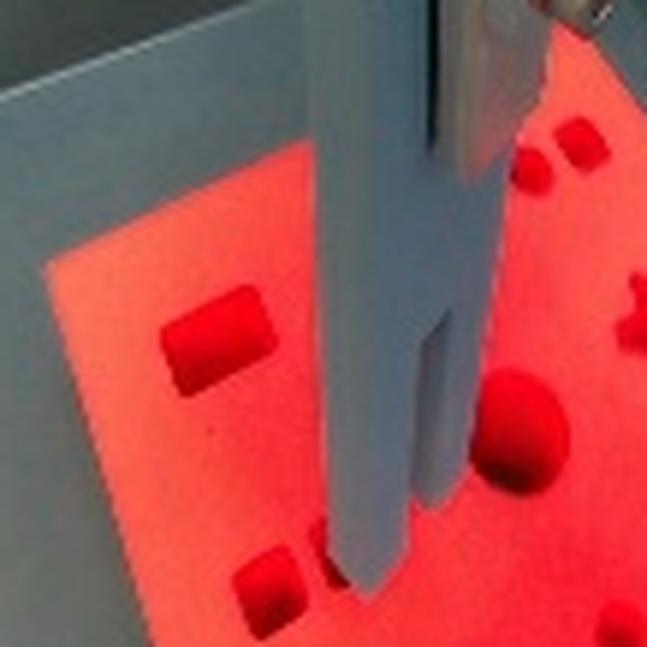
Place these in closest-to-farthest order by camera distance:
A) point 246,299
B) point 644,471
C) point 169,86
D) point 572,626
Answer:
point 572,626, point 644,471, point 246,299, point 169,86

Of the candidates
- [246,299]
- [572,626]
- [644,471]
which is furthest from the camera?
[246,299]

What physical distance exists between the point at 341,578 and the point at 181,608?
0.05 metres

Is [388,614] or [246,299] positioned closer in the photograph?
[388,614]

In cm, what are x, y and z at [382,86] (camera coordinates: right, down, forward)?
(0.8, -2.4, 12.5)

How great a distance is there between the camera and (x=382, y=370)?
17.4 centimetres

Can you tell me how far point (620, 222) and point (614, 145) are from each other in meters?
0.03

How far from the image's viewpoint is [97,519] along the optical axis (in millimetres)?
341

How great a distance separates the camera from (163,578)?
27.7 centimetres

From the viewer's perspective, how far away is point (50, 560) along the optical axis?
1.093ft

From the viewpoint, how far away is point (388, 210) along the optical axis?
0.475ft

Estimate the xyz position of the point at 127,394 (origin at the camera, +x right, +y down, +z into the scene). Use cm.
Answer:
(-6.3, 1.7, 30.4)

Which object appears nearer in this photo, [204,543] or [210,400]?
[204,543]

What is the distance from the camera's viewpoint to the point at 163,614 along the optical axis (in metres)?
0.27

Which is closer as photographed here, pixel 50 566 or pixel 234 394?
pixel 234 394

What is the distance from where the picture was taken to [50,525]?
0.34 m

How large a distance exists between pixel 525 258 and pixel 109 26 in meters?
0.22

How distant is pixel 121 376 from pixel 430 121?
0.19m

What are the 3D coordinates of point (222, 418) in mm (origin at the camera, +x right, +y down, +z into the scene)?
(-32, 22, 300)

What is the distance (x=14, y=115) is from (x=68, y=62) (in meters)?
0.03

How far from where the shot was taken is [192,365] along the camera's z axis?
13.22 inches

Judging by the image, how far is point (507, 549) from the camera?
0.28 m

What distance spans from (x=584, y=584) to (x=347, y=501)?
0.11 m
